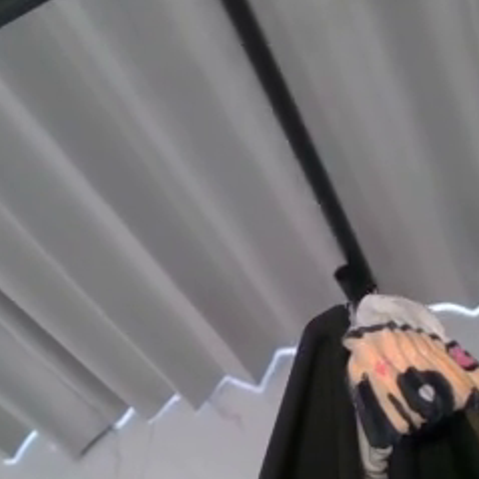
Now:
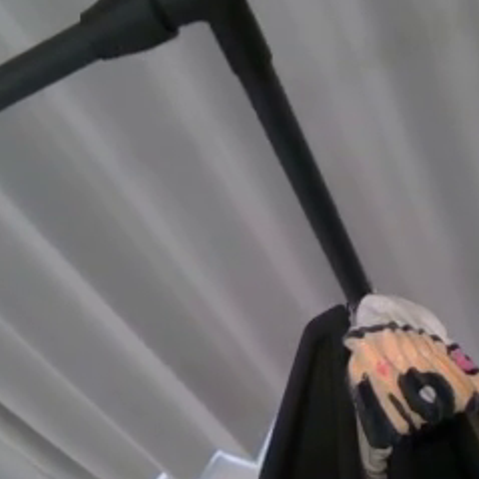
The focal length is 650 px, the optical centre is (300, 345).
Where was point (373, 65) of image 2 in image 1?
[363, 5]
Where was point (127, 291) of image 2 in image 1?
[144, 214]
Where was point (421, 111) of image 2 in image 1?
[407, 49]
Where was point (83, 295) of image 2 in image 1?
[105, 217]
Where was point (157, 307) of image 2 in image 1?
[170, 231]
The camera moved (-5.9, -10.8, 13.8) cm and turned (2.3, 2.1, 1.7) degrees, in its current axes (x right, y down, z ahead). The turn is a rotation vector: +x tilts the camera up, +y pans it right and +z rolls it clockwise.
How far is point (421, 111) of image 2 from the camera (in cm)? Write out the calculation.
In image 1: (407, 49)
Lens distortion: small
Corrected for the turn = (407, 49) rotated by (-2.3, -2.1, -1.7) degrees = (373, 79)
Parallax in x = 373 - 421 = -48 px
Pixels from centre = 373 - 300 = 73 px
Depth = (focal length * move right - pixels from centre * move ahead) / parallax = (650 * (-5.9) - 73 * 13.8) / (-48) = (-3835 - 1007.4) / (-48) = -4842.4 / (-48) = 100.9 cm
